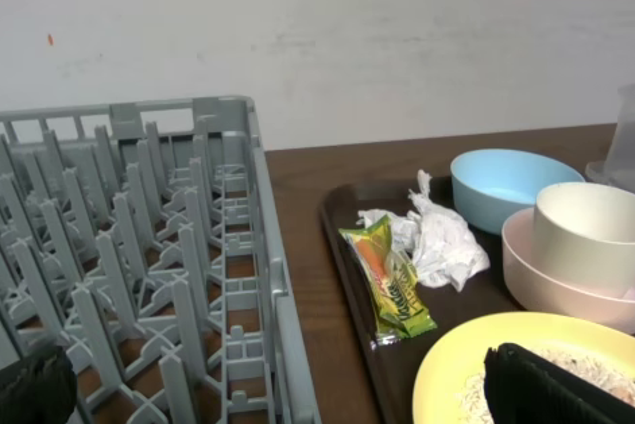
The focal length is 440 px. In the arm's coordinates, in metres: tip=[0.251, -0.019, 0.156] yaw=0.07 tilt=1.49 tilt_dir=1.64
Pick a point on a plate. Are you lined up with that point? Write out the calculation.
Plate: at (534, 330)
Going straight down, the gripper lands: below the picture
Error right in the picture ~ 0.173 m
Error up in the picture ~ 0.150 m
Picture right, in the arm's axes = (cos(yaw), sin(yaw)) = (cos(0.07), sin(0.07)) = (0.998, 0.070)
Picture up, in the arm's axes = (-sin(yaw), cos(yaw)) = (-0.070, 0.998)
Move = error right * picture right + error up * picture up = 0.173 * (0.998, 0.070) + 0.150 * (-0.070, 0.998) = (0.162, 0.162) m
New position = tip + move = (0.251, -0.019) + (0.162, 0.162) = (0.413, 0.143) m
Length of the move = sqrt(0.162**2 + 0.162**2) = 0.229 m
Lined up (within 0.02 m)? 0.229 >= 0.02, so no
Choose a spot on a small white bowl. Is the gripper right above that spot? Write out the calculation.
Small white bowl: at (591, 219)
Going straight down, the gripper lands: below the picture
Error right in the picture ~ 0.232 m
Error up in the picture ~ 0.210 m
Picture right, in the arm's axes = (cos(yaw), sin(yaw)) = (cos(0.07), sin(0.07)) = (0.998, 0.070)
Picture up, in the arm's axes = (-sin(yaw), cos(yaw)) = (-0.070, 0.998)
Move = error right * picture right + error up * picture up = 0.232 * (0.998, 0.070) + 0.210 * (-0.070, 0.998) = (0.217, 0.226) m
New position = tip + move = (0.251, -0.019) + (0.217, 0.226) = (0.468, 0.207) m
Length of the move = sqrt(0.217**2 + 0.226**2) = 0.313 m
Lined up (within 0.02 m)? 0.313 >= 0.02, so no
